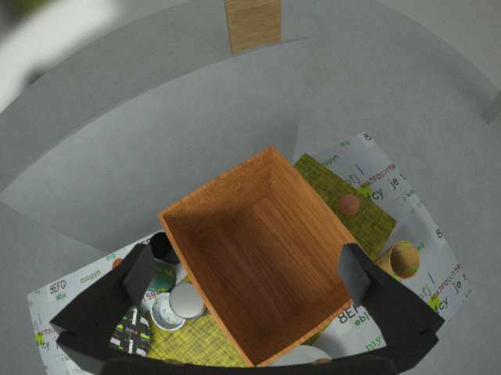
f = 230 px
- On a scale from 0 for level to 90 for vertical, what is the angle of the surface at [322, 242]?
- Roughly 90°
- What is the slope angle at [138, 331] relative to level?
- Roughly 0°
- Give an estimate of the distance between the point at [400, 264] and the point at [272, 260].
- Roughly 0.280m
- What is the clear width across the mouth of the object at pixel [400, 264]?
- Roughly 0.069m
